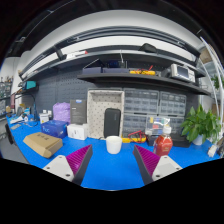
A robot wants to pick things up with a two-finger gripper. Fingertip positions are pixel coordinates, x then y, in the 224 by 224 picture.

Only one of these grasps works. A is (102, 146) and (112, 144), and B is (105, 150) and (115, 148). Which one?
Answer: A

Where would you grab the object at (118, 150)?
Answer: [[105, 145], [122, 146]]

